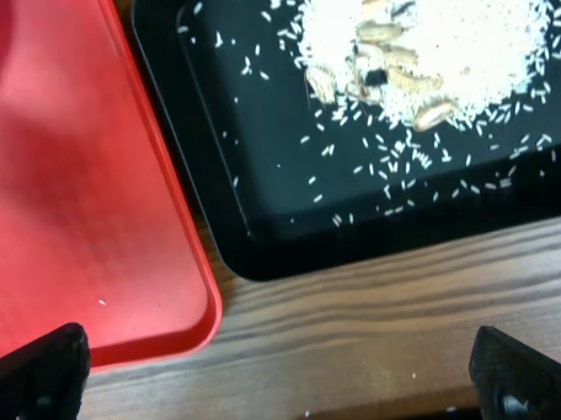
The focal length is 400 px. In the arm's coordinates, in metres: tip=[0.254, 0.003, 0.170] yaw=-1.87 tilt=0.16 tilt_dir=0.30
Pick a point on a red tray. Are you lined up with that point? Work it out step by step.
Red tray: pixel (43, 236)
Spot straight below the gripper: (305, 172)
Offset right in the image ≈ -0.198 m
Offset up in the image ≈ -0.056 m
Image right, in the arm's axes = (cos(yaw), sin(yaw)) = (cos(-1.87), sin(-1.87)) = (-0.295, -0.956)
Image up, in the arm's axes = (-sin(yaw), cos(yaw)) = (0.956, -0.295)
Move = offset right × image right + offset up × image up = -0.198 × (-0.295, -0.956) + (-0.056) × (0.956, -0.295) = (0.005, 0.206) m
New position = tip + move = (0.254, 0.003) + (0.005, 0.206) = (0.259, 0.209) m
Distance to move = √(0.005² + 0.206²) = 0.206 m
Lined up (within 0.02 m)? 0.206 ≥ 0.02, so no
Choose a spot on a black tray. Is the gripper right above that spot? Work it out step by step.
Black tray: pixel (235, 138)
Spot straight below the gripper: (305, 172)
Offset right in the image ≈ -0.046 m
Offset up in the image ≈ 0.023 m
Image right, in the arm's axes = (cos(yaw), sin(yaw)) = (cos(-1.87), sin(-1.87)) = (-0.295, -0.956)
Image up, in the arm's axes = (-sin(yaw), cos(yaw)) = (0.956, -0.295)
Move = offset right × image right + offset up × image up = -0.046 × (-0.295, -0.956) + 0.023 × (0.956, -0.295) = (0.036, 0.037) m
New position = tip + move = (0.254, 0.003) + (0.036, 0.037) = (0.290, 0.040) m
Distance to move = √(0.036² + 0.037²) = 0.052 m
Lined up (within 0.02 m)? 0.052 ≥ 0.02, so no
